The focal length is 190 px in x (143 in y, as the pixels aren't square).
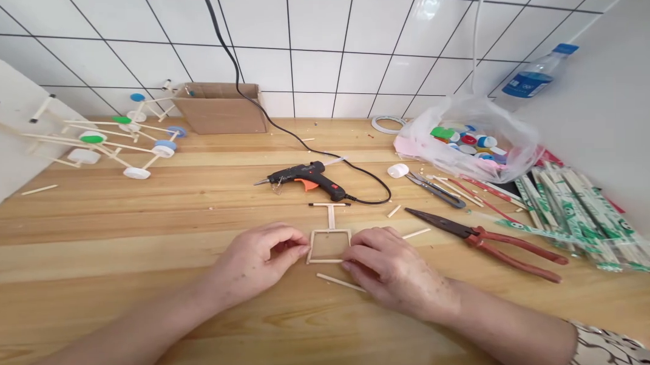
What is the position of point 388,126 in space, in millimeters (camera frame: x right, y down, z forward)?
(162, -191, 470)

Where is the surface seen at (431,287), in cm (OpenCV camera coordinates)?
(10.1, 13.0, 18.9)

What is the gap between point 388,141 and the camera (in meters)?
0.431

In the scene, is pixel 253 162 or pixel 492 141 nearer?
pixel 253 162

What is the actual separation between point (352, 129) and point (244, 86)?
263mm

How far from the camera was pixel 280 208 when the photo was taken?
30.2 centimetres

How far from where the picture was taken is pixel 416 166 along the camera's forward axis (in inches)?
15.09

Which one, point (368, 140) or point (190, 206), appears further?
point (368, 140)

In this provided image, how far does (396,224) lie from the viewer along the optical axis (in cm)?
29.6

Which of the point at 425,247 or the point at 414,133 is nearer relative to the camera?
the point at 425,247

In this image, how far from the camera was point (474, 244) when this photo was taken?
0.894 feet

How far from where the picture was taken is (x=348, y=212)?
30.4 cm

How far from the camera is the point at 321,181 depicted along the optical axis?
317 millimetres

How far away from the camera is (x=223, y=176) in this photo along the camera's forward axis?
34.1 cm

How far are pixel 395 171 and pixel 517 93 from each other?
362mm

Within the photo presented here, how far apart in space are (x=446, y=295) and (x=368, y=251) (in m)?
0.083

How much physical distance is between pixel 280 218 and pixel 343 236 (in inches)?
3.91

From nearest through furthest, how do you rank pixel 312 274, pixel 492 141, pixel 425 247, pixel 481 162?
1. pixel 312 274
2. pixel 425 247
3. pixel 481 162
4. pixel 492 141

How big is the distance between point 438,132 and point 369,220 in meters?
0.329

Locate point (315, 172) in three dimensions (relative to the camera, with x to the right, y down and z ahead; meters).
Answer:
(-0.016, -0.024, 0.325)

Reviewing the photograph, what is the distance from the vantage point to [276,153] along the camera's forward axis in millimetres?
385

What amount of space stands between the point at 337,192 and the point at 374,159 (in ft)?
0.502

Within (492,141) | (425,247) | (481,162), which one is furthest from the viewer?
(492,141)
